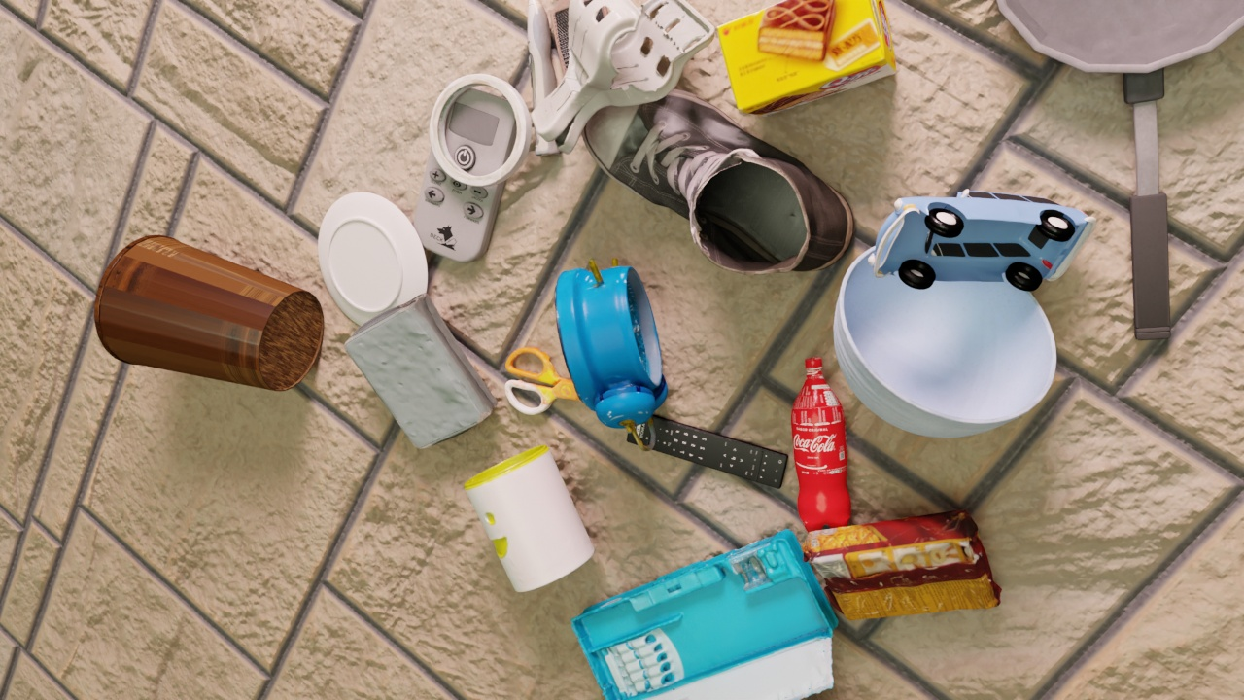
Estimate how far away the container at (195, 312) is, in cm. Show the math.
Edge pixels: (97, 289), (324, 331)
Real span ≈ 22.6 cm
Span in pixels = √((324 - 97)² + (331 - 289)²) = 231 px
Focal length ≈ 890 px
Distance = focal length · real span / span in pixels = 890 · 22.6 / 231 = 87.1 cm
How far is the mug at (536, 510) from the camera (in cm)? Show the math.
Edge pixels: (503, 460), (561, 577)
Real span ≈ 11.7 cm
Span in pixels = √((561 - 503)² + (577 - 460)²) = 131 px
Distance = focal length · real span / span in pixels = 890 · 11.7 / 131 = 79.5 cm
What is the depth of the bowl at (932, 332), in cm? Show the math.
Edge pixels: (834, 342), (1056, 343)
Real span ≈ 15.6 cm
Span in pixels = √((1056 - 834)² + (343 - 342)²) = 222 px
Distance = focal length · real span / span in pixels = 890 · 15.6 / 222 = 62.5 cm
